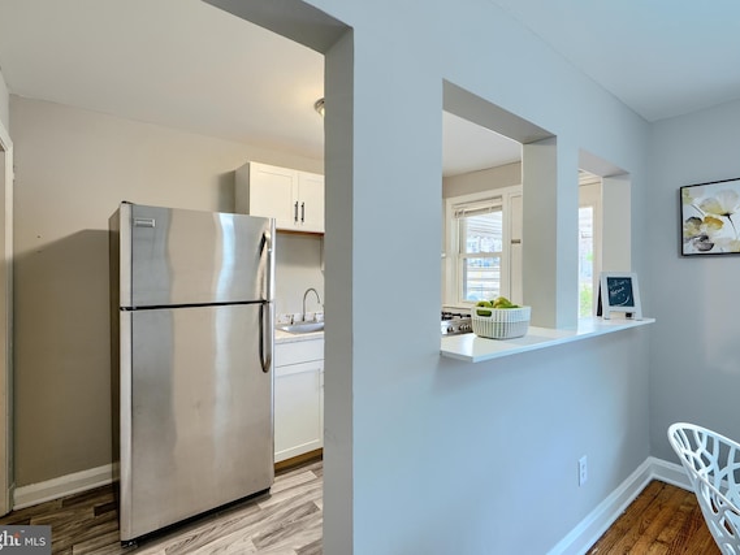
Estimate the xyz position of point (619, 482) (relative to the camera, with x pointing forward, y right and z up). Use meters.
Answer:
(2.14, 1.44, -1.19)

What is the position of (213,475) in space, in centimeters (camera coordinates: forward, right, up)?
(216, -89, -113)

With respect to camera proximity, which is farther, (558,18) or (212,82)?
(212,82)

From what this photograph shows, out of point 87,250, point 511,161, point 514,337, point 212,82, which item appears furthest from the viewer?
point 511,161

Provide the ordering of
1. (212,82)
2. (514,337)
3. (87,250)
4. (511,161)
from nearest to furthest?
(514,337) → (212,82) → (87,250) → (511,161)

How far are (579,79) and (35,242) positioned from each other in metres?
3.18

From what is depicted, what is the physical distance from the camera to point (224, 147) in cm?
293

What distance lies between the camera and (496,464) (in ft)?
4.49

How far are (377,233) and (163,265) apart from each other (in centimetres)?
147

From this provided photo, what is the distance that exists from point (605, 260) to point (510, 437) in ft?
5.20

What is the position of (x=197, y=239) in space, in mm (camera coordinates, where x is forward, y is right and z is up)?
(2097, -956, 209)

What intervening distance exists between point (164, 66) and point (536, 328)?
7.21 ft

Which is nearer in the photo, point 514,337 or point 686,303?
point 514,337

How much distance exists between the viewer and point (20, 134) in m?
2.28

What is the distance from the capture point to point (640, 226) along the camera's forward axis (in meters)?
2.38

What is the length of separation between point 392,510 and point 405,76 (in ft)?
4.06

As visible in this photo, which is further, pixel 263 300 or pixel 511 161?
pixel 511 161

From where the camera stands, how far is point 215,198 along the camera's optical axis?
2.92m

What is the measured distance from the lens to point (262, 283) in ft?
7.66

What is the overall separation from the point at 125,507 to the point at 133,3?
226 centimetres

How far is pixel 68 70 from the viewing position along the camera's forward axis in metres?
1.95

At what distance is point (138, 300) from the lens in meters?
1.93

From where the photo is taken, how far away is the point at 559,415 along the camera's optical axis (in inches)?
65.5
